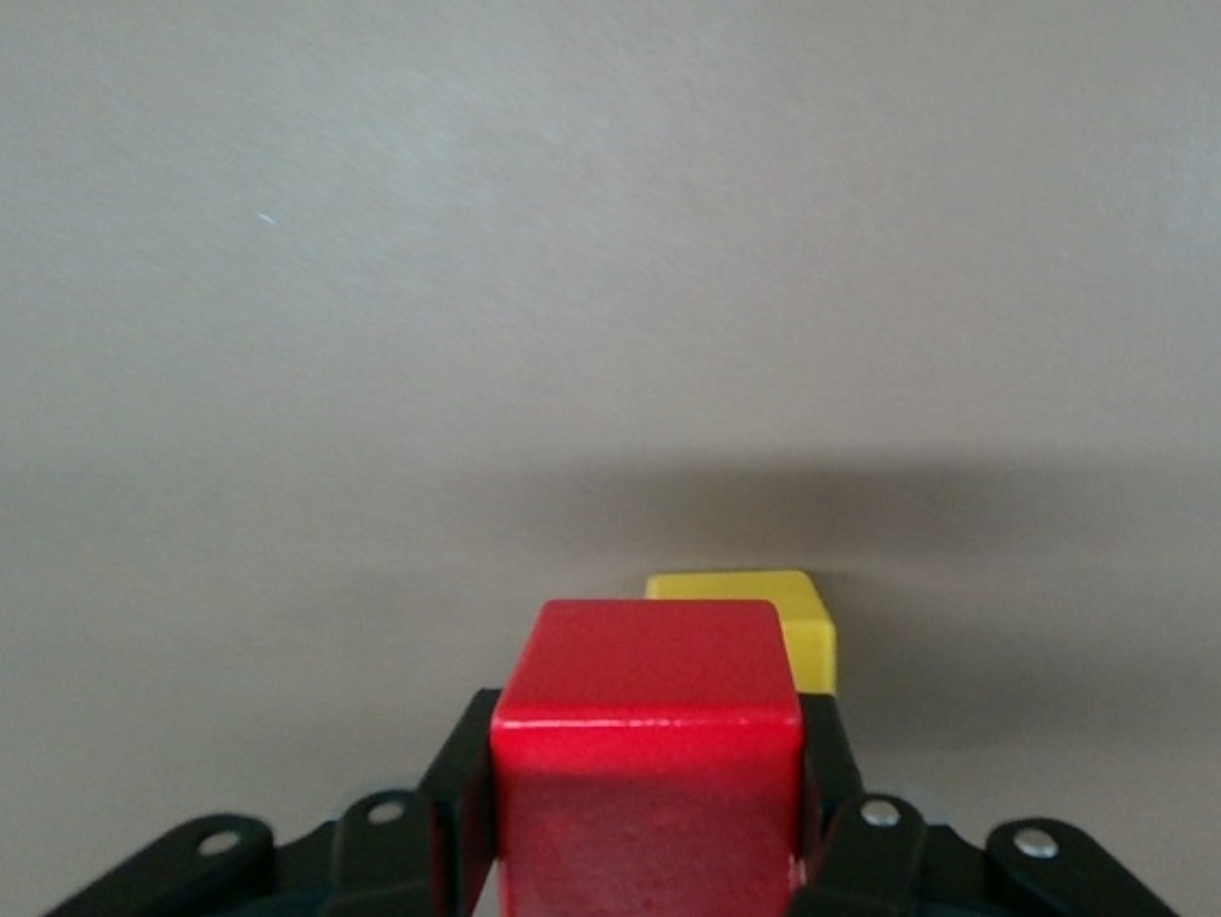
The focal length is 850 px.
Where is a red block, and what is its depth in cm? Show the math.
Pixel: (648, 769)
Edge pixels: (493, 765), (799, 765)
Apparent size = 799 - 493 = 306 px
True size ≈ 4.8 cm
Distance = focal length · true size / apparent size = 850 · 4.8 / 306 = 13.3 cm
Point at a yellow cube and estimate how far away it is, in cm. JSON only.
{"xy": [808, 640], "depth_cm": 22.6}
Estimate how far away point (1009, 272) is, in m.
0.26
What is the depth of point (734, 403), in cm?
26.4
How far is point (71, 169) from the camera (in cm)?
25.0
